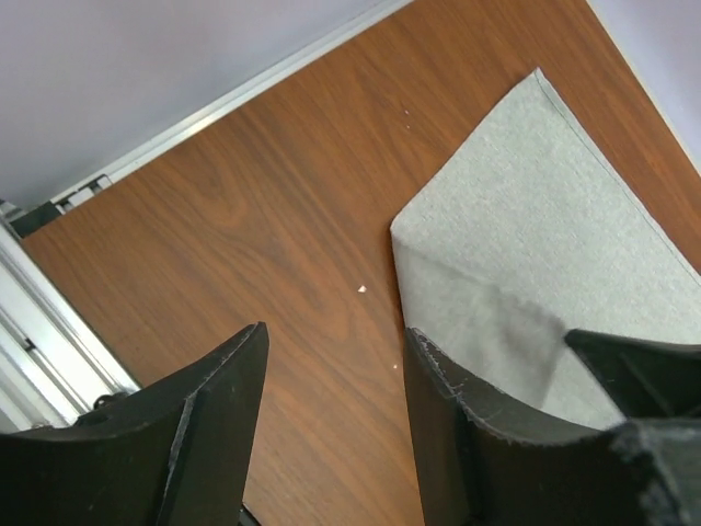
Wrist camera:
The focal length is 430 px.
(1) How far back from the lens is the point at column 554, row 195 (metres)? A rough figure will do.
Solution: 0.52 m
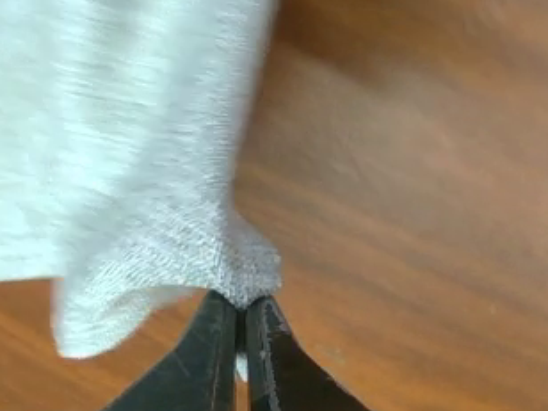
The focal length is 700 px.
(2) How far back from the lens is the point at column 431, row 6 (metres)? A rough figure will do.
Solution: 0.24 m
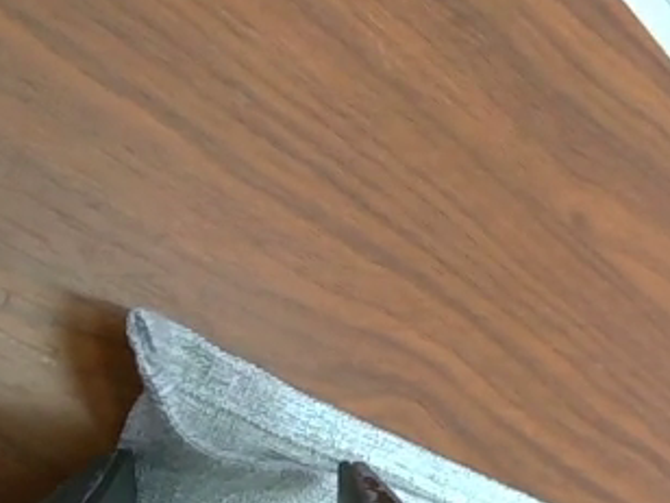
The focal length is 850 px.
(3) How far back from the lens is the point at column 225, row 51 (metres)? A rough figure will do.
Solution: 0.17 m
